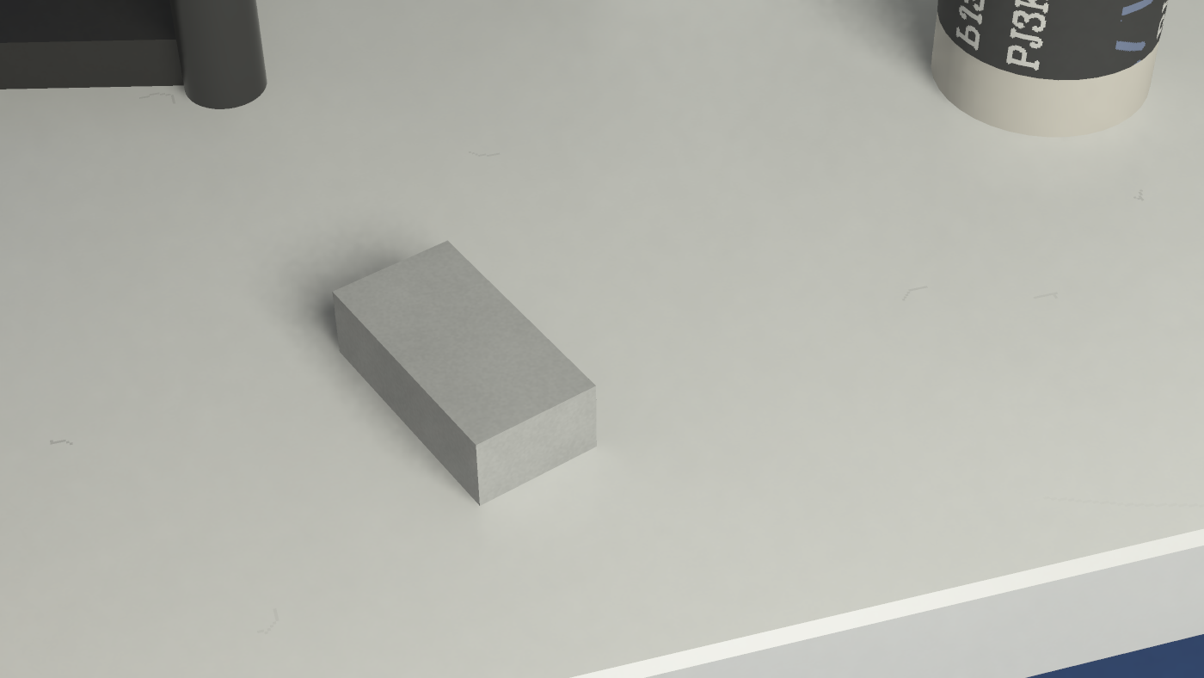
The Euclidean distance from the block at <466, 371> to point <513, 208> measures 6.7 cm.
The vector from point <982, 642> to point <504, 323> has a length of 10.3 cm.
Point <513, 208> sits 44.7 cm from the camera.
Looking at point <982, 642> and point <800, 206>, what sits nearer the lens is point <982, 642>.
Relative to the camera, the block at <466, 371> sits at a depth of 38.9 cm.
The range offset of point <943, 64> beyond point <504, 323> is 7.3 cm.
Relative to the camera, point <214, 33> sits at a depth of 45.9 cm.
Point <395, 278> has a depth from the camera of 40.8 cm.
